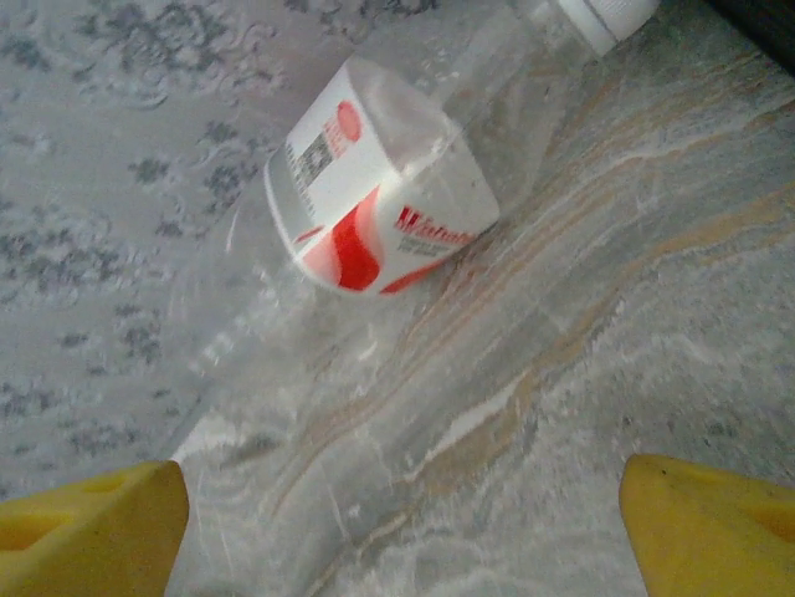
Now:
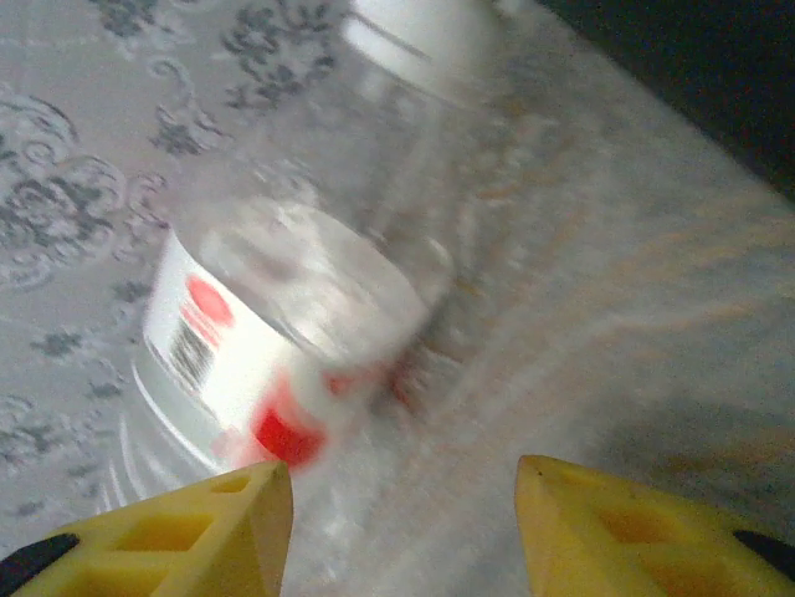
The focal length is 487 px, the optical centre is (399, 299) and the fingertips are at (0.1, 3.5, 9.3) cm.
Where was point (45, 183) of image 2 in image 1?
[187, 10]
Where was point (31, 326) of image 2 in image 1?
[135, 146]
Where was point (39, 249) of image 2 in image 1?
[164, 71]
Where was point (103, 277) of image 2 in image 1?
[203, 112]
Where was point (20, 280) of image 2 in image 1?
[142, 98]
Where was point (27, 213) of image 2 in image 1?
[167, 34]
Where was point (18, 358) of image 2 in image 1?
[115, 176]
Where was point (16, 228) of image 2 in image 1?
[155, 46]
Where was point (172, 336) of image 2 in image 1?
[309, 142]
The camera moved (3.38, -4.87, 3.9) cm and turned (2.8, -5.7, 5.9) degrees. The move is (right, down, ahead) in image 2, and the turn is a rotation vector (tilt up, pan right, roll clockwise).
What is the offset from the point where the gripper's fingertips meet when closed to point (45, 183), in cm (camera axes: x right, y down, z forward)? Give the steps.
Match in image 1: (187, 10)
Lens distortion: small
With the camera's turn undone = (187, 10) rotated by (-2.8, 5.7, -5.9) degrees = (222, 71)
Parallax in x = 222 - 45 = 177 px
Pixels from centre = 222 - 399 = -177 px
Depth = (focal length · move right - pixels from centre · move ahead) / parallax = (487 · 3.38 - (-177) · 3.9) / 177 = (1646.06 - (-690.3)) / 177 = 2336.36 / 177 = 13.2 cm
Right of the camera = (x - centre x) · depth / focal length = (45 - 399) · 13.2 / 487 = -9.6 cm
Down from the camera = (y - centre y) · depth / focal length = (183 - 299) · 13.2 / 487 = -3.1 cm
Offset = (right, down, depth) - fingertips = (-9.6, -3.1, 13.2) - (0.1, 3.5, 9.3) = (-9.7, -6.6, 3.9) cm
Would the fingertips close on that exact spot? no
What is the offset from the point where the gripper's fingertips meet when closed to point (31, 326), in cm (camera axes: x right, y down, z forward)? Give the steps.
Match in image 1: (135, 146)
Lens distortion: small
With the camera's turn undone = (135, 146) rotated by (-2.8, 5.7, -5.9) degrees = (185, 202)
Parallax in x = 185 - 31 = 154 px
Pixels from centre = 185 - 399 = -214 px
Depth = (focal length · move right - pixels from centre · move ahead) / parallax = (487 · 3.38 - (-214) · 3.9) / 154 = (1646.06 - (-834.6)) / 154 = 2480.66 / 154 = 16.1 cm
Right of the camera = (x - centre x) · depth / focal length = (31 - 399) · 16.1 / 487 = -12.2 cm
Down from the camera = (y - centre y) · depth / focal length = (326 - 299) · 16.1 / 487 = 0.9 cm
Offset = (right, down, depth) - fingertips = (-12.2, 0.9, 16.1) - (0.1, 3.5, 9.3) = (-12.3, -2.6, 6.8) cm
Would the fingertips close on that exact spot? no
